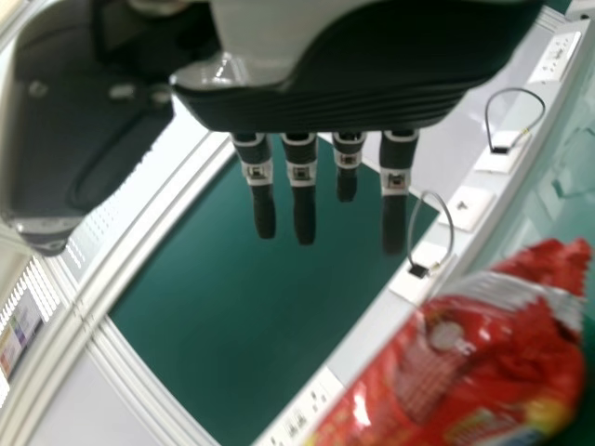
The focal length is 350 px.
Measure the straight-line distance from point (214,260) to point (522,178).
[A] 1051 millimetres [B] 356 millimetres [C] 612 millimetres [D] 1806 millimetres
C
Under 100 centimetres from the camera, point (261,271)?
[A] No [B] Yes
B
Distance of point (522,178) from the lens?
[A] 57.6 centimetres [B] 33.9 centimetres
A
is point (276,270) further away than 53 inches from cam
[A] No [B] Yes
A
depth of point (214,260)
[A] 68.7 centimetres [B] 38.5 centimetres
A
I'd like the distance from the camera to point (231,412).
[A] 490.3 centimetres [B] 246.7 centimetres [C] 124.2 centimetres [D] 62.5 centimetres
D
